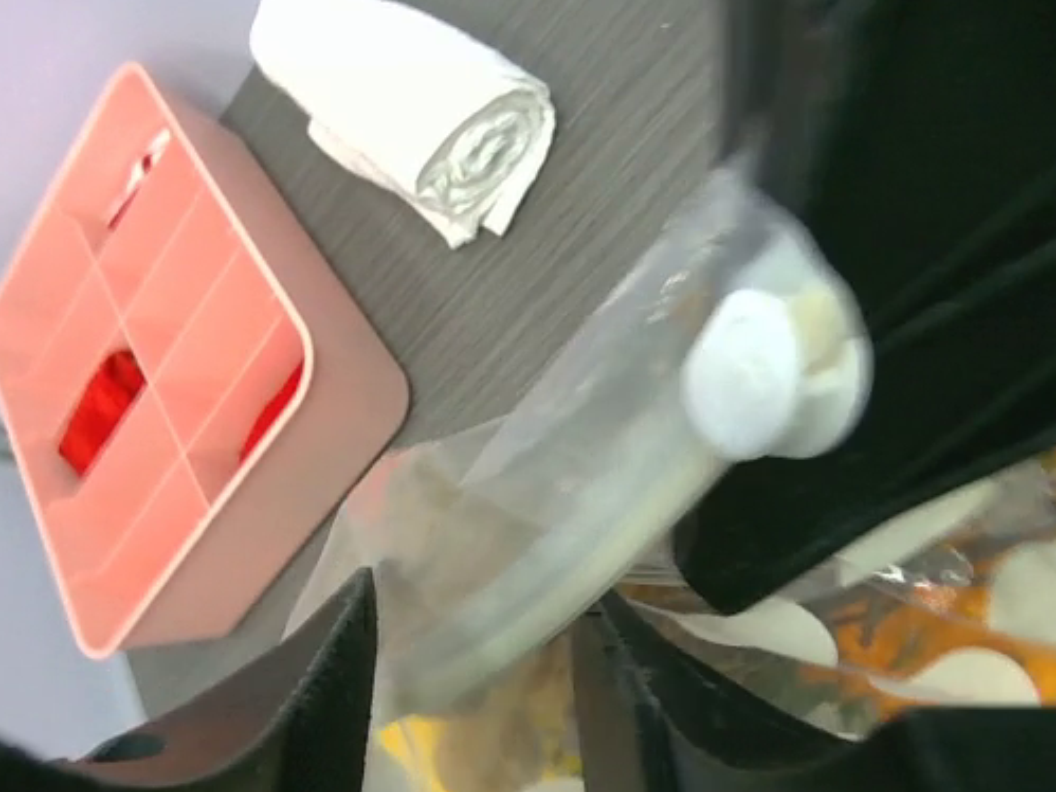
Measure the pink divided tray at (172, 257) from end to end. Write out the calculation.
Real size ~ 24.2 cm
Opposite edges: (36, 514), (290, 214)
Size in pixels = sqrt((290 - 36)**2 + (514 - 214)**2) = 393 px
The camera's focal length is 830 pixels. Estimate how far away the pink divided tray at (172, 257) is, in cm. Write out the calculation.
Distance = focal length * real size / size in pixels = 830 * 24.2 / 393 = 51.1 cm
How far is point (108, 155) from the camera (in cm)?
54.2
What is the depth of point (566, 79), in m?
0.418
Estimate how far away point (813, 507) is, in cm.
10.8
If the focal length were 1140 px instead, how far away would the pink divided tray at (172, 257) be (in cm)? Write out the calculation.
Distance = focal length * real size / size in pixels = 1140 * 24.2 / 393 = 70.2 cm
